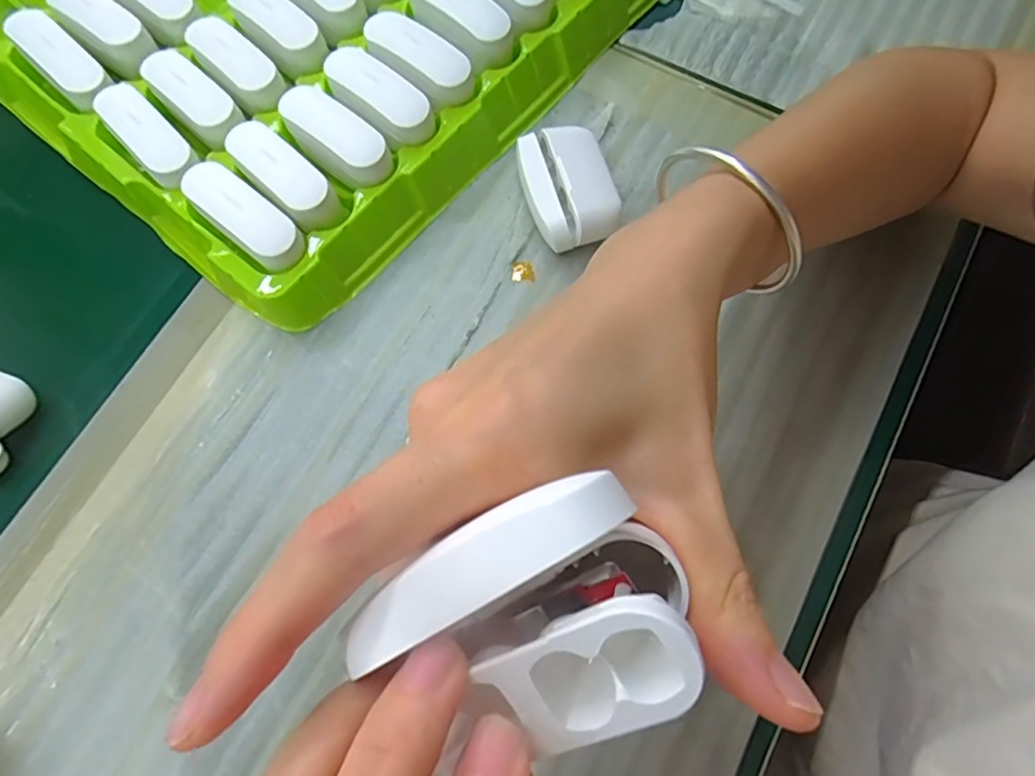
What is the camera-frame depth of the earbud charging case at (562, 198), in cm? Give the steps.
Opposite edges: (543, 128), (590, 244)
True size across the line of sight ≈ 6.4 cm
Size in pixels = √((590 − 543)² + (244 − 128)²) = 125 px
Focal length ≈ 570 px
Distance from the camera = focal length × true size ÷ size in pixels = 570 × 6.4 ÷ 125 = 29.2 cm
